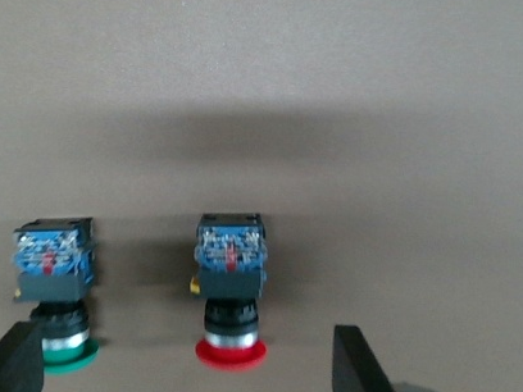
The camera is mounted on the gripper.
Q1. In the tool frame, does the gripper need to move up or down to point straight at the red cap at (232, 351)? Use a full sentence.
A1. To aim directly at the red cap at (232, 351), the end effector must shift, in its own frame, down.

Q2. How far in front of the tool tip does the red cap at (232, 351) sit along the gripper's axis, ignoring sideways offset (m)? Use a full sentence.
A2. Moving straight along its axis, the tool tip reaches the level of the red cap at (232, 351) after 0.092 m.

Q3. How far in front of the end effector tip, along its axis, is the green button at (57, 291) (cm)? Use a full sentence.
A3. The approach depth from the fingertips to the green button at (57, 291) is about 9.2 cm.

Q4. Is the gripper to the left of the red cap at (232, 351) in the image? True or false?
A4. true

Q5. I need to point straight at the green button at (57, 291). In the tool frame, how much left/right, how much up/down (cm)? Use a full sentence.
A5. Aligning the claw with the green button at (57, 291) in the end effector's frame takes 7.6 cm left and 2.1 cm down.

